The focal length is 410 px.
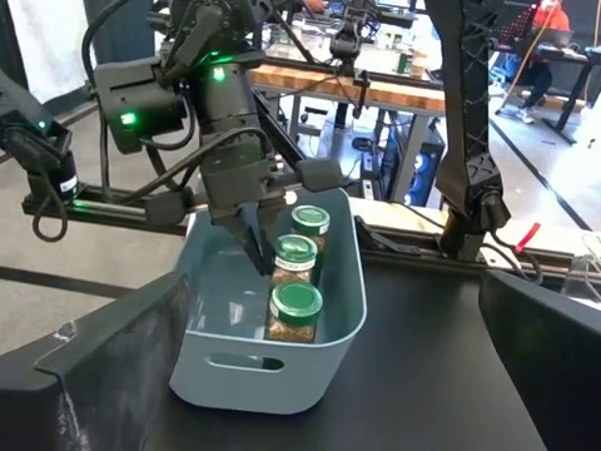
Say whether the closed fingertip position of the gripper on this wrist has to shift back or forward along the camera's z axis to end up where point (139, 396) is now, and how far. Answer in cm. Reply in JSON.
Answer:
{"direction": "back", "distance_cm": 2.9}

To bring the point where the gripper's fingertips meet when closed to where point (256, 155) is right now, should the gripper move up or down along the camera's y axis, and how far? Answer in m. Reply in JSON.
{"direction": "up", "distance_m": 0.079}

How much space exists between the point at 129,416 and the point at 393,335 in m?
0.436

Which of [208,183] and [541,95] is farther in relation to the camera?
[541,95]

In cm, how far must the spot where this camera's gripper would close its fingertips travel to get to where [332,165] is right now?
28.1

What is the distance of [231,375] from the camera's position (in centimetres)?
32.5

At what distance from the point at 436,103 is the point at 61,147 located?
123.2 cm

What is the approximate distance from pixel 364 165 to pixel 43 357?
89.70 inches

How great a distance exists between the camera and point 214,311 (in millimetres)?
473

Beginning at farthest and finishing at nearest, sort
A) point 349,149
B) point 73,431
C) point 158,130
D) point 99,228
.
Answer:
1. point 349,149
2. point 99,228
3. point 158,130
4. point 73,431

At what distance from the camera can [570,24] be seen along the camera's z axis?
357.4 centimetres

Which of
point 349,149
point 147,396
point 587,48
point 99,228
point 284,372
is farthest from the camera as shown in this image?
point 587,48

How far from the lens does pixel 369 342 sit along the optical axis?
463 millimetres

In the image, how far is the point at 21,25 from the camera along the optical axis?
90.01 inches

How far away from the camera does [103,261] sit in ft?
5.756

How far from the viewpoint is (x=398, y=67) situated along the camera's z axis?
1.628 metres

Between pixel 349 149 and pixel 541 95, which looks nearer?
pixel 349 149

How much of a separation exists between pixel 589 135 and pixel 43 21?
4510 mm

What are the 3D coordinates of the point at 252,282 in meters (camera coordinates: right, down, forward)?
(-0.061, 0.072, 0.522)

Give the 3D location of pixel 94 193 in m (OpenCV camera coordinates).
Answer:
(-0.313, -0.049, 0.621)

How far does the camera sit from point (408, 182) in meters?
1.655

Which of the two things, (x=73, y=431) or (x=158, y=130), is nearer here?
(x=73, y=431)

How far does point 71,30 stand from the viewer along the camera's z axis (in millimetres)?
2702

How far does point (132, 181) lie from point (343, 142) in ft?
4.223

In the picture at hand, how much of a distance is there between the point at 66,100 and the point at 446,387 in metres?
3.202

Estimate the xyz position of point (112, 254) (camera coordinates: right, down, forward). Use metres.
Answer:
(-0.829, 0.129, 1.802)

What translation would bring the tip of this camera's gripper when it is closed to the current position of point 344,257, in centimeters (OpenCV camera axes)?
(3.6, 1.7, 32.9)
